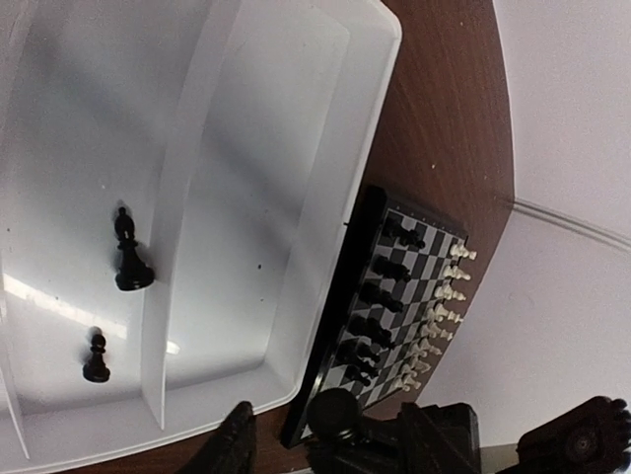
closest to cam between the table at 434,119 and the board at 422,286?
the table
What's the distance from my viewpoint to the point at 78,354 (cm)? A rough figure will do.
13 centimeters
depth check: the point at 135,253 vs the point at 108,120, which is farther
the point at 135,253
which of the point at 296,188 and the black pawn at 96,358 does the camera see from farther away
the point at 296,188
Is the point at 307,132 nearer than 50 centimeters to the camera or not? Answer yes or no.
yes
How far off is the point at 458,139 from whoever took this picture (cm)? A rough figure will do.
39 centimeters
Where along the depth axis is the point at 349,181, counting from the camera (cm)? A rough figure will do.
20 centimeters
